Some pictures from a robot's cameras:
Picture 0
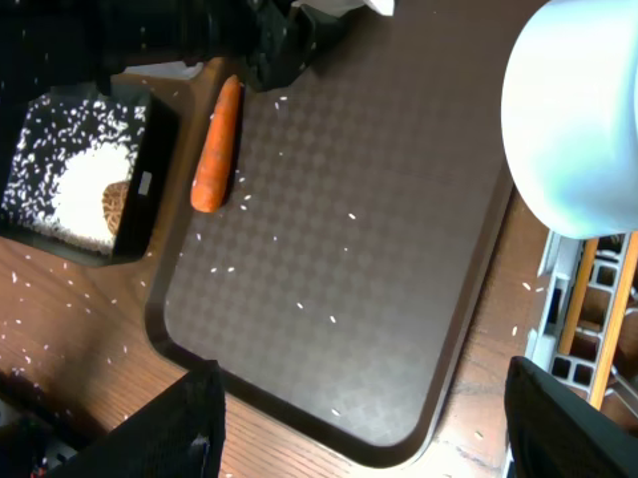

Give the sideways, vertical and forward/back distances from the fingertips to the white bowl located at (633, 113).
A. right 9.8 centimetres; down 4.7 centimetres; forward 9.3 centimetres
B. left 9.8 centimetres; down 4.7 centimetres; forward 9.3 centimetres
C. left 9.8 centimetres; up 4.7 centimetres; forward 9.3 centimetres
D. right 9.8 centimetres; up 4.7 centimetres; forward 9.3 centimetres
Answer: D. right 9.8 centimetres; up 4.7 centimetres; forward 9.3 centimetres
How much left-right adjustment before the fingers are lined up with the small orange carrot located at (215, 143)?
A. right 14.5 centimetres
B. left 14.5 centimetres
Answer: B. left 14.5 centimetres
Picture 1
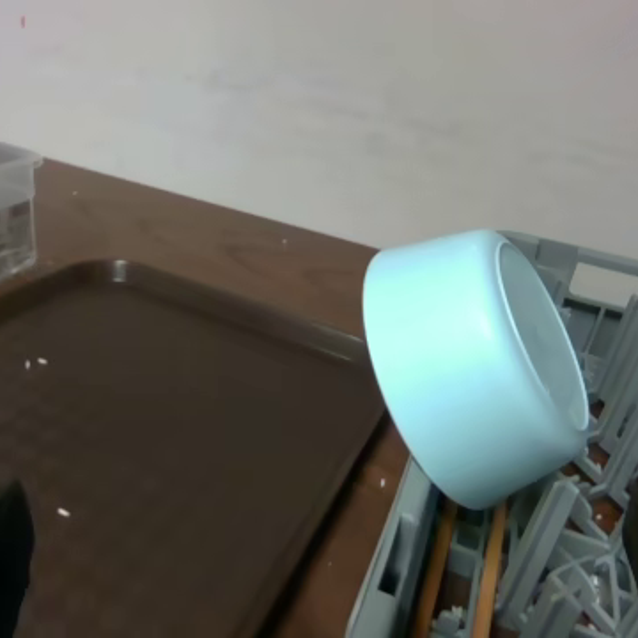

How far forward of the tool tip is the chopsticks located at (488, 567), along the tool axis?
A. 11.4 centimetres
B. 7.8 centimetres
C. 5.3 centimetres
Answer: A. 11.4 centimetres
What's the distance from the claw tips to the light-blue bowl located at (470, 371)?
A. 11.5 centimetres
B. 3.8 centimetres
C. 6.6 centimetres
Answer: A. 11.5 centimetres
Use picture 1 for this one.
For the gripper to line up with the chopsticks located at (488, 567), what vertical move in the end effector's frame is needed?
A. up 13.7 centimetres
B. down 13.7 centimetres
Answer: B. down 13.7 centimetres
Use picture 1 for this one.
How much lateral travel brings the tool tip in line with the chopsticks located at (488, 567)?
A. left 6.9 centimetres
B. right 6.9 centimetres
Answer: B. right 6.9 centimetres
